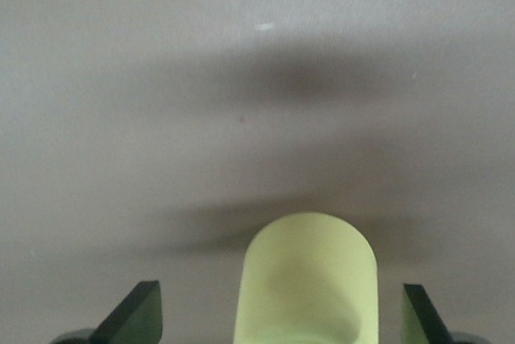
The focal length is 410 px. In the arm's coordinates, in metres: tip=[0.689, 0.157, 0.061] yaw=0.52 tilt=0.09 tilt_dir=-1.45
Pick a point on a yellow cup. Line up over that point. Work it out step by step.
Yellow cup: pixel (306, 327)
Spot straight below the gripper: (285, 293)
Gap right in the picture ~ 0.008 m
Gap up in the picture ~ -0.004 m
Picture right, in the arm's axes = (cos(yaw), sin(yaw)) = (cos(0.52), sin(0.52)) = (0.868, 0.497)
Picture up, in the arm's axes = (-sin(yaw), cos(yaw)) = (-0.497, 0.868)
Move = gap right * picture right + gap up * picture up = 0.008 * (0.868, 0.497) + (-0.004) * (-0.497, 0.868) = (0.009, 0.001) m
New position = tip + move = (0.689, 0.157) + (0.009, 0.001) = (0.698, 0.158) m
Distance to move = sqrt(0.009**2 + 0.001**2) = 0.009 m
Lined up before the move (within 0.02 m)? 0.009 < 0.02, so yes
